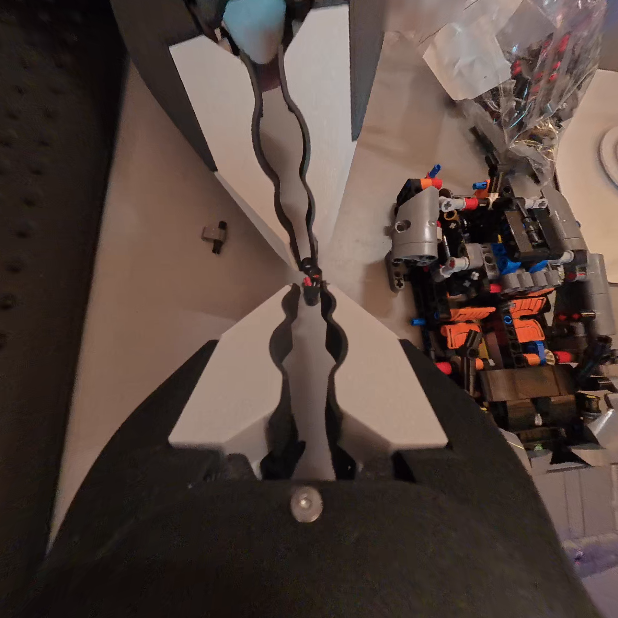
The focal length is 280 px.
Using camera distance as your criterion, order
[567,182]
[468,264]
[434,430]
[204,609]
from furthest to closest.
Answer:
[567,182], [468,264], [434,430], [204,609]

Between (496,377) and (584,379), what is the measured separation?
0.05 m

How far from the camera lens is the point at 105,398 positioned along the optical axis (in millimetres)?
164

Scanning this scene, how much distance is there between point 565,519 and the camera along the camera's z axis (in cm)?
13.1

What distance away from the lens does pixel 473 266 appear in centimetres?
15.5

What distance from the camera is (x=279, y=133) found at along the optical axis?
0.23 metres

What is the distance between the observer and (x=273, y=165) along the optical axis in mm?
218

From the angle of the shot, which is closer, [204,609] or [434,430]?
[204,609]

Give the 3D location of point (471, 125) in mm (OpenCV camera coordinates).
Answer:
(146, -163, 248)

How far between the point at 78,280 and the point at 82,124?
109 mm

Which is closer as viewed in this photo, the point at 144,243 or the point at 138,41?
the point at 138,41

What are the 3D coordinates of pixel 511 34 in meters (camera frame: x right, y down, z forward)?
(0.128, -0.173, 0.176)

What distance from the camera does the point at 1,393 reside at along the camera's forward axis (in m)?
0.14

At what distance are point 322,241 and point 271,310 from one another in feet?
0.19

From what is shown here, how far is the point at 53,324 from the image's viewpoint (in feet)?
0.52

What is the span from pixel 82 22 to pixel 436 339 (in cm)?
34.6

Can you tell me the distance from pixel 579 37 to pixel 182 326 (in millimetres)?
311

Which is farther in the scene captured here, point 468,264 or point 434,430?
point 468,264

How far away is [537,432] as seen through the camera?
5.92 inches

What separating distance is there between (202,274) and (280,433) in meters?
0.14

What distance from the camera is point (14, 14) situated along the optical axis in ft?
0.67

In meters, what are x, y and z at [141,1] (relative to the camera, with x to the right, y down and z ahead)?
(-0.054, -0.100, 0.092)

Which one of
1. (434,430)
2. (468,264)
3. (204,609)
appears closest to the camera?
(204,609)
